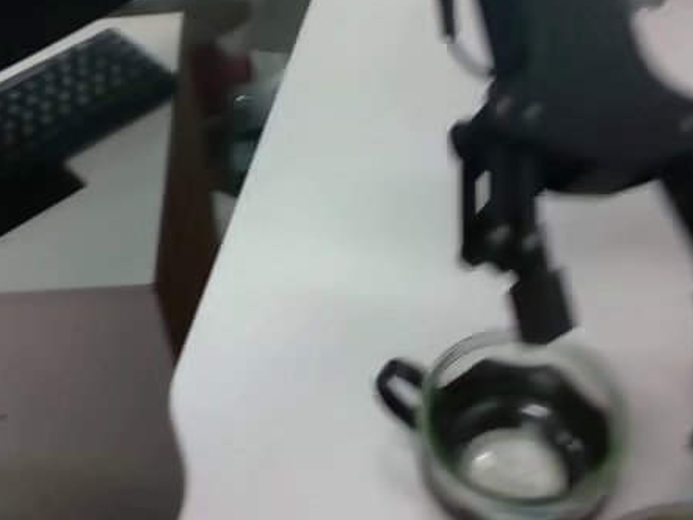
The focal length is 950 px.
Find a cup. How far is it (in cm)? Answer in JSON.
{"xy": [519, 423], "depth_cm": 39.2}
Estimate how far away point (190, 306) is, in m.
0.893
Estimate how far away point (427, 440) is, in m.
0.350
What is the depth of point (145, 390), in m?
0.845
